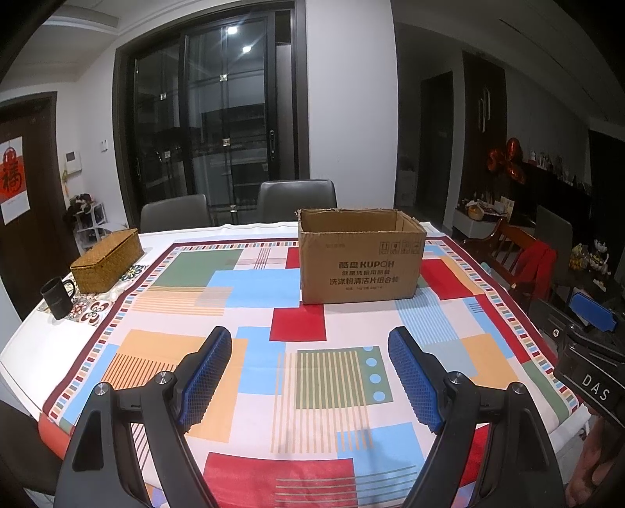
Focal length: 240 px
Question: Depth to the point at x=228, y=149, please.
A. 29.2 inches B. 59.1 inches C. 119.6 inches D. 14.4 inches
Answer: B

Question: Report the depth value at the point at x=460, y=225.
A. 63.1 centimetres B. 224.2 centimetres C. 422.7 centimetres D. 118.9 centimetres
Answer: B

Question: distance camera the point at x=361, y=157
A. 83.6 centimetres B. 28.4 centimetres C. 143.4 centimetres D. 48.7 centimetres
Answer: C

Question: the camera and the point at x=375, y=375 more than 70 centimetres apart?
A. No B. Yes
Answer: A

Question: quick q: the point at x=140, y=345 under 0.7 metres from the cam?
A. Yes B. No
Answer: A

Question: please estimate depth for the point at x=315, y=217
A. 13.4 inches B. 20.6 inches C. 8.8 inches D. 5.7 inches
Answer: B

